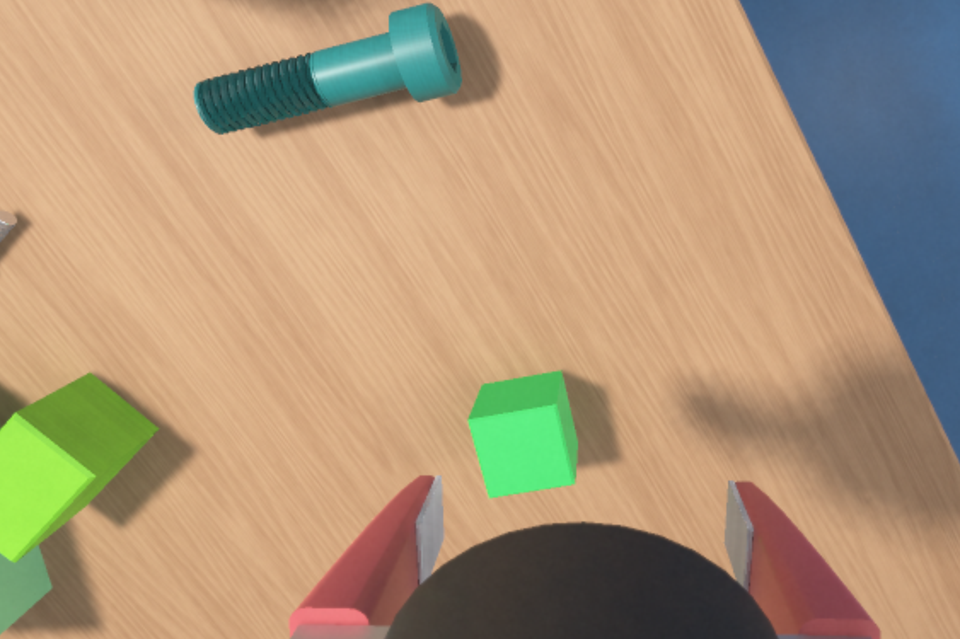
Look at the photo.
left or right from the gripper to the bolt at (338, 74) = Left.
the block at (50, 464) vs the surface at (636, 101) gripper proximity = The surface at (636, 101).
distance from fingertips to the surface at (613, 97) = 6.1 in.
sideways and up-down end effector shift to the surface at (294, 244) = 4.7 in left, 1.6 in up.
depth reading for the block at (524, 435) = 9.9 in.
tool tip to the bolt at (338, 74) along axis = 3.8 in.
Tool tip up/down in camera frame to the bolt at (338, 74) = Up.
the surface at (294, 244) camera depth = 10.7 in.
